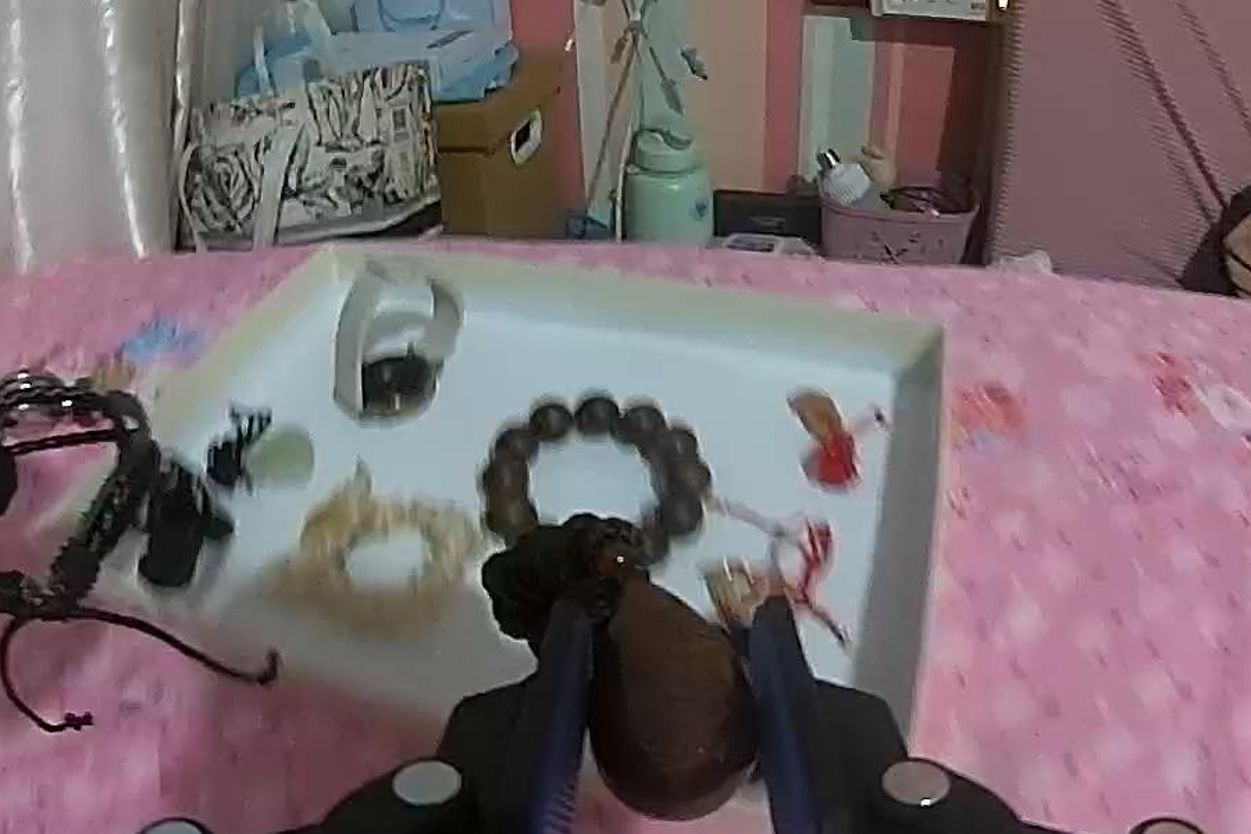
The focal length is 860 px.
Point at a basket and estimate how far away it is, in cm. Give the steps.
Pixel: (859, 235)
Endpoints: (821, 214), (973, 221)
Size in pixels = √((973 - 821)² + (221 - 214)²) = 152 px
Real size ≈ 18.7 cm
Distance from the camera = focal length · real size / size in pixels = 860 · 18.7 / 152 = 105.8 cm
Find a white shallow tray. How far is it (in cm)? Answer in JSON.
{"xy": [720, 360], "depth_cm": 40.6}
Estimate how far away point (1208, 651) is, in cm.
25.5
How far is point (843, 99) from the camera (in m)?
1.038
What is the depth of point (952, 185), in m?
1.053
